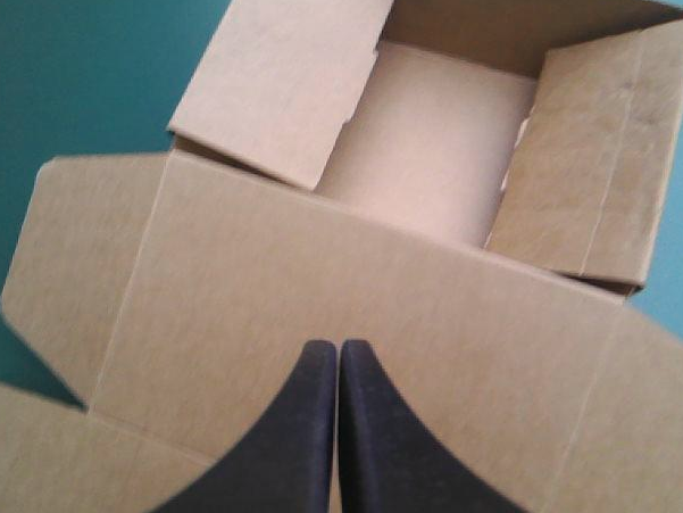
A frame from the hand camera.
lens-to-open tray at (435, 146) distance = 17.0 inches
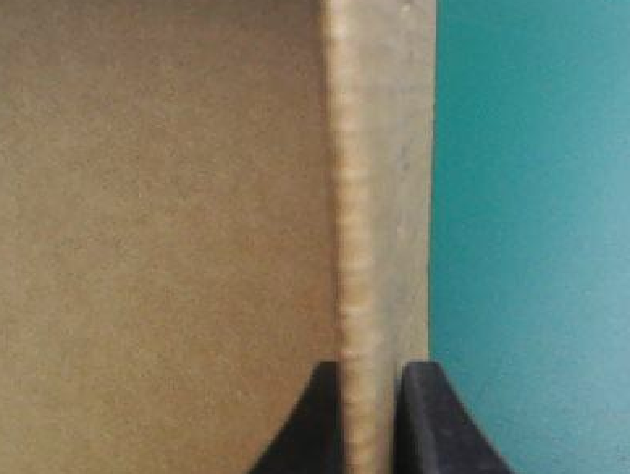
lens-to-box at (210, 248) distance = 7.3 inches
